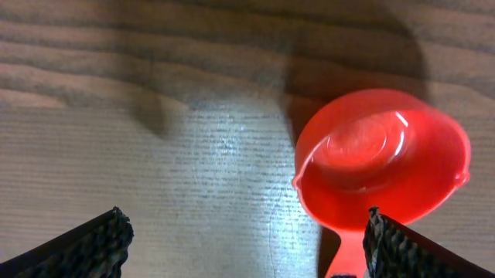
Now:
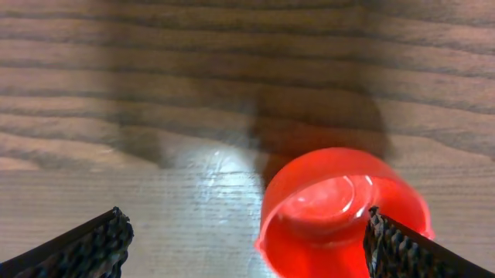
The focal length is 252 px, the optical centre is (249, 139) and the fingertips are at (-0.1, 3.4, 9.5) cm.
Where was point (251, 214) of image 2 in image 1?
[279, 161]
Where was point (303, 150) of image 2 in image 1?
[339, 94]
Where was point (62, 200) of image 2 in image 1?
[89, 141]
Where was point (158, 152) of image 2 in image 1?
[190, 92]
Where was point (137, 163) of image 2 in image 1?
[167, 103]
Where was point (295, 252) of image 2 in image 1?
[325, 195]
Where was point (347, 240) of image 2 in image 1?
[380, 185]
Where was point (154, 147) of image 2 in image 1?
[186, 86]
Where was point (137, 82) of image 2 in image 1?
[171, 14]
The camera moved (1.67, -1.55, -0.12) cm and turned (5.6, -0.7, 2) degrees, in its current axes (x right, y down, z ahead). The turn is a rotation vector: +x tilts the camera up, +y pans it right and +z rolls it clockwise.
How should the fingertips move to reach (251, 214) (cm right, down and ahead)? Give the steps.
Match in image 1: (279, 161)
Lens distortion: small
Without the rotation = (279, 161) rotated by (-5.6, 0.7, -2) degrees = (284, 185)
Shift in x = 284 - 251 = 33 px
Pixels from centre = 284 - 249 = 35 px
Depth = (focal length × move right - pixels from centre × move ahead) / shift = (252 × 1.67 - 35 × (-0.12)) / 33 = (420.84 - (-4.2)) / 33 = 425.04 / 33 = 12.9 cm
Right of the camera = (x - centre x) × depth / focal length = (251 - 249) × 12.9 / 252 = 0.1 cm
Down from the camera = (y - centre y) × depth / focal length = (214 - 139) × 12.9 / 252 = 3.8 cm
From the fingertips = (right, down, depth) - fingertips = (0.1, 3.8, 12.9) - (-0.1, 3.4, 9.5) = (0.2, 0.4, 3.4) cm
Between the fingers? no
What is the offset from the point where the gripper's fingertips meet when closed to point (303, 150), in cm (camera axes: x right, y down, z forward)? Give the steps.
Match in image 1: (339, 94)
Lens distortion: small
Without the rotation = (339, 94) rotated by (-5.6, 0.7, -2) degrees = (340, 116)
Shift in x = 340 - 303 = 37 px
Pixels from centre = 340 - 249 = 91 px
Depth = (focal length × move right - pixels from centre × move ahead) / shift = (252 × 1.67 - 91 × (-0.12)) / 37 = (420.84 - (-10.92)) / 37 = 431.76 / 37 = 11.7 cm
Right of the camera = (x - centre x) × depth / focal length = (303 - 249) × 11.7 / 252 = 2.5 cm
Down from the camera = (y - centre y) × depth / focal length = (150 - 139) × 11.7 / 252 = 0.5 cm
From the fingertips = (right, down, depth) - fingertips = (2.5, 0.5, 11.7) - (-0.1, 3.4, 9.5) = (2.6, -2.9, 2.2) cm
Between the fingers? no
